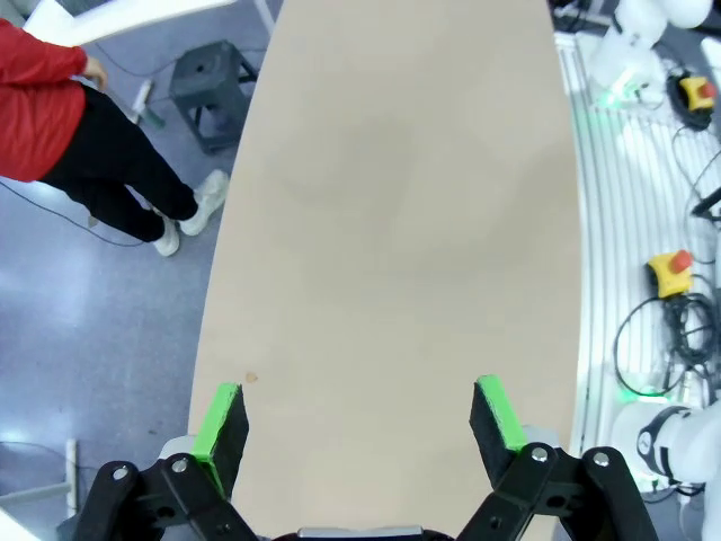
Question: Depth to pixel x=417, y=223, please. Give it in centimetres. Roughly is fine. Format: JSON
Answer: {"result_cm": 63}

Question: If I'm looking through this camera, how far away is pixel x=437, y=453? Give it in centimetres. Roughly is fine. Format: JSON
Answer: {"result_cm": 55}

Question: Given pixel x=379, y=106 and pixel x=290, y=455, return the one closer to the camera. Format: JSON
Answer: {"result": "pixel x=290, y=455"}

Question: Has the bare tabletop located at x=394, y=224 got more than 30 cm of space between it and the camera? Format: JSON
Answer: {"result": true}

